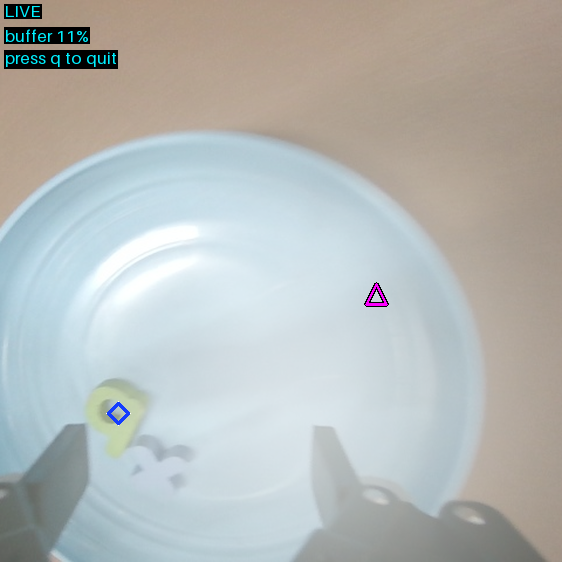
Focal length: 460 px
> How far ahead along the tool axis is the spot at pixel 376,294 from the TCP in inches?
roughly 0.6 in
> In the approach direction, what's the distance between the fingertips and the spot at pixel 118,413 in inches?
roughly 1.4 in
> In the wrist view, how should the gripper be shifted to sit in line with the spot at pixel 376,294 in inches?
right: 2.7 in / up: 2.3 in
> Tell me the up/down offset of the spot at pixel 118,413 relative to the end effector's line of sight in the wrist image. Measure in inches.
up: 0.1 in
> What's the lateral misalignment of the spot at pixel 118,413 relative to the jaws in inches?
left: 1.5 in
